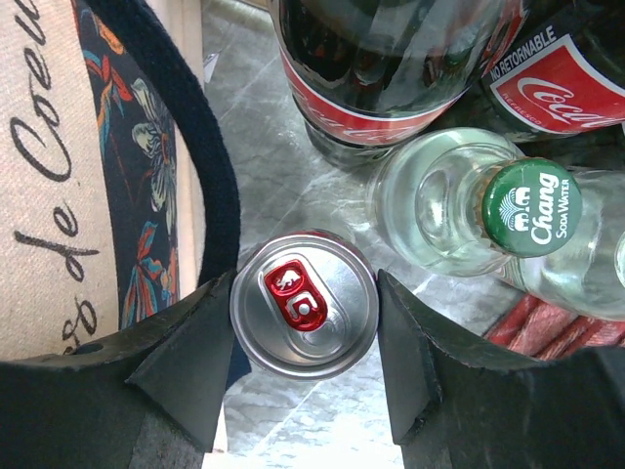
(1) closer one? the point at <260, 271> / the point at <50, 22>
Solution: the point at <50, 22>
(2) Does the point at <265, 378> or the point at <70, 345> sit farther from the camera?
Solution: the point at <265, 378>
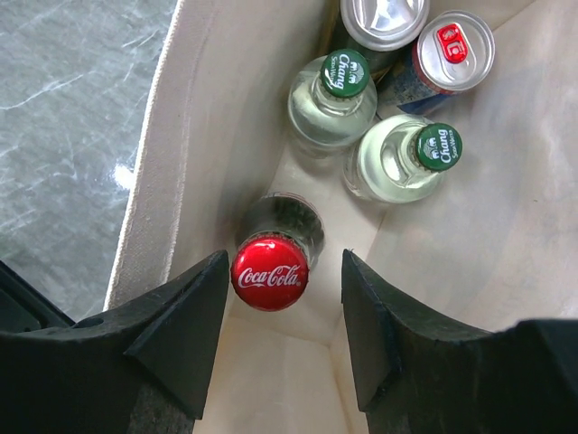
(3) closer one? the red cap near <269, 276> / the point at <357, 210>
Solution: the red cap near <269, 276>
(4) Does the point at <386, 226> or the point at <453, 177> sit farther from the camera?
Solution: the point at <386, 226>
